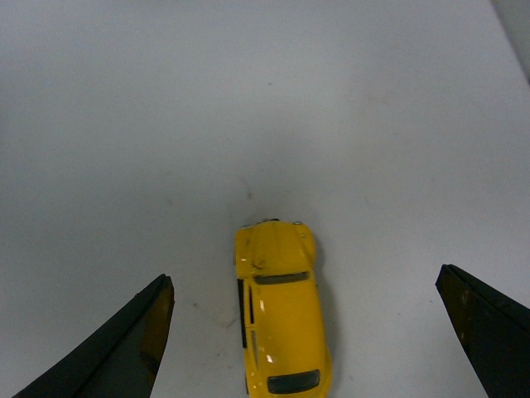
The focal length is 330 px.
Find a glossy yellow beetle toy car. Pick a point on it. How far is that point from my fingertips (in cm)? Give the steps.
Where the fingertips would meet: pixel (291, 277), depth ~ 10.0 cm
Glossy yellow beetle toy car: pixel (287, 360), depth ~ 15.7 cm
Ahead = object depth - fingertip depth = 15.7 - 10.0 = 5.7 cm
Right of the fingertips ~ 0.3 cm
Down from the fingertips ~ 5.3 cm
Distance = sqrt(ahead**2 + right**2 + down**2) = sqrt(5.7**2 + 0.3**2 + 5.3**2) = 7.8 cm
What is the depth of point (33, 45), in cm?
25.1
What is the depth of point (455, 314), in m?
0.092
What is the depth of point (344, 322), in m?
0.204
